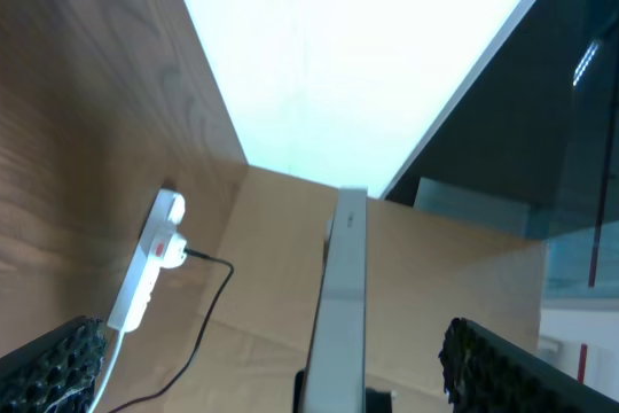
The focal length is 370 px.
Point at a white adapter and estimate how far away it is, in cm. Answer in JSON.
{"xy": [161, 247], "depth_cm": 51.0}
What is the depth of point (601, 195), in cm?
234.4
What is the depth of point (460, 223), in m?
0.912
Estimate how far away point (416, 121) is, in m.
0.560
